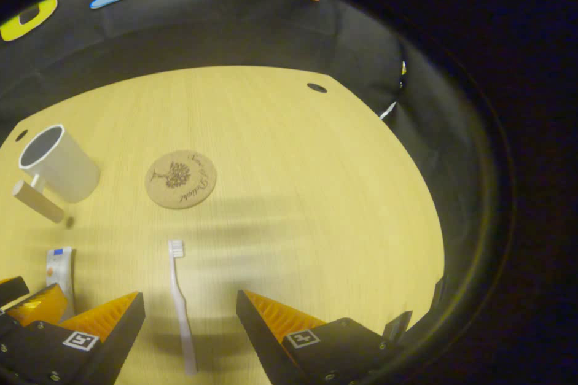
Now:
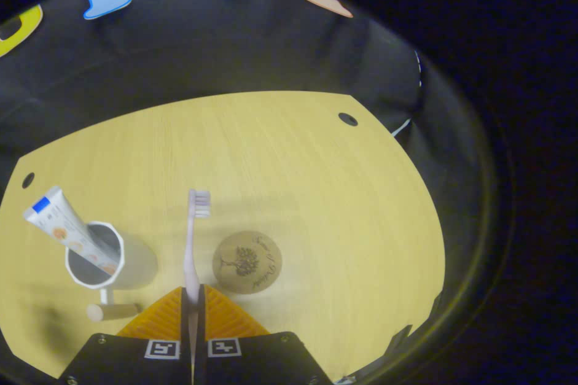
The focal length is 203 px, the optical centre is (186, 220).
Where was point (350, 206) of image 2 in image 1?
[302, 143]
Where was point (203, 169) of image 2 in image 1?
[158, 113]
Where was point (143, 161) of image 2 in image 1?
[113, 112]
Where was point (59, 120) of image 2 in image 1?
[56, 90]
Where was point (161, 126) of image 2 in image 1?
[136, 90]
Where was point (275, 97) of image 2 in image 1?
[245, 69]
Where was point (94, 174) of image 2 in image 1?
[73, 124]
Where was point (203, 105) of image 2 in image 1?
[176, 75]
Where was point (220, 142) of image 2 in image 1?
[180, 96]
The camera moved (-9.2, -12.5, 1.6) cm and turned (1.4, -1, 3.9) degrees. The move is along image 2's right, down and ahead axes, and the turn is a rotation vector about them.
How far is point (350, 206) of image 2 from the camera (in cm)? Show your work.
Same point in image 1: (302, 143)
Lens distortion: too large to triangulate
Depth by eye ~ 26.2 cm
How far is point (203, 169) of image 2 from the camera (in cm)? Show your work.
Same point in image 1: (158, 113)
Lens distortion: too large to triangulate
Depth by eye ~ 33.1 cm
